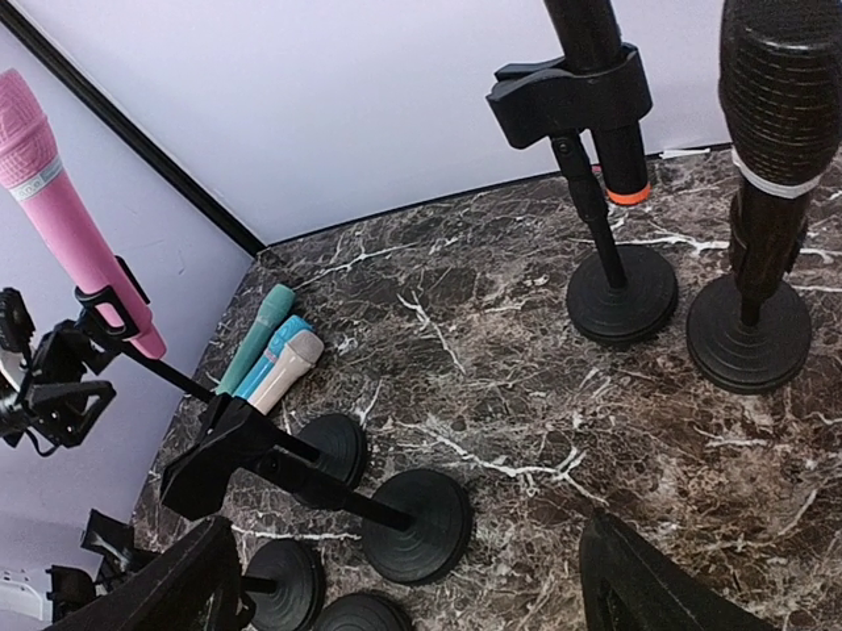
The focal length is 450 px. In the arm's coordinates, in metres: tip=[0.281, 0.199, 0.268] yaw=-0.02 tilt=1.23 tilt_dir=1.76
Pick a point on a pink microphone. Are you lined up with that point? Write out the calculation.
Pink microphone: pixel (33, 176)
Spot straight below the gripper: (600, 595)
Offset right in the picture ≈ -0.173 m
Offset up in the picture ≈ 0.160 m
Picture right, in the arm's axes = (cos(yaw), sin(yaw)) = (cos(-0.02), sin(-0.02)) = (1.000, -0.020)
Picture up, in the arm's axes = (-sin(yaw), cos(yaw)) = (0.020, 1.000)
Move = offset right × picture right + offset up × picture up = -0.173 × (1.000, -0.020) + 0.160 × (0.020, 1.000) = (-0.170, 0.163) m
Target = tip + move = (0.281, 0.199) + (-0.170, 0.163) = (0.111, 0.362) m
Length of the move = √((-0.170)² + 0.163²) = 0.236 m
Lined up (within 0.02 m)? 0.236 ≥ 0.02, so no
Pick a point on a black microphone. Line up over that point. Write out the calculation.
Black microphone: pixel (772, 196)
Spot straight below the gripper: (600, 595)
Offset right in the picture ≈ 0.133 m
Offset up in the picture ≈ 0.090 m
Picture right, in the arm's axes = (cos(yaw), sin(yaw)) = (cos(-0.02), sin(-0.02)) = (1.000, -0.020)
Picture up, in the arm's axes = (-sin(yaw), cos(yaw)) = (0.020, 1.000)
Move = offset right × picture right + offset up × picture up = 0.133 × (1.000, -0.020) + 0.090 × (0.020, 1.000) = (0.135, 0.087) m
Target = tip + move = (0.281, 0.199) + (0.135, 0.087) = (0.416, 0.286) m
Length of the move = √(0.135² + 0.087²) = 0.161 m
Lined up already (within 0.02 m)? 0.161 ≥ 0.02, so no
